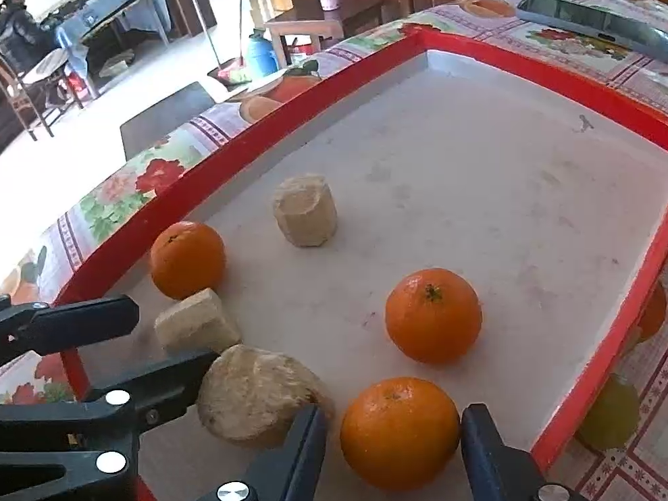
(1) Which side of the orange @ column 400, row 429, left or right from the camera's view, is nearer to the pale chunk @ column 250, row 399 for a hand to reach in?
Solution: left
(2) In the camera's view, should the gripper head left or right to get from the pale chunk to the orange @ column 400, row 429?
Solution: right
